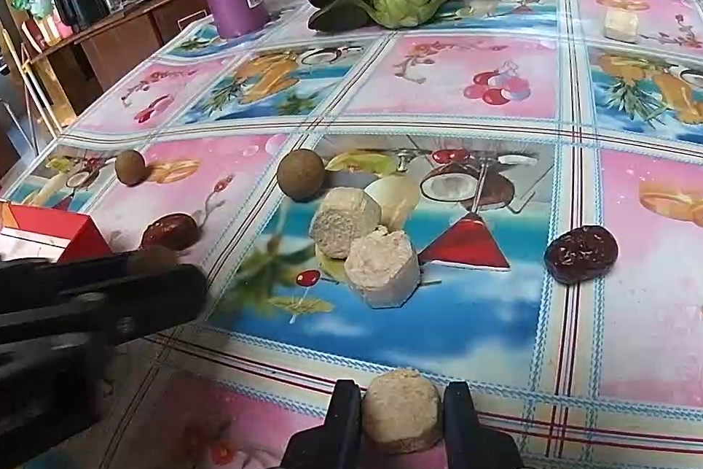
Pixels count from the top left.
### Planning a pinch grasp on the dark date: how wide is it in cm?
1.8

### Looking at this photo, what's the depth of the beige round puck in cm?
11.2

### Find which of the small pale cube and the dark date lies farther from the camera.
small pale cube

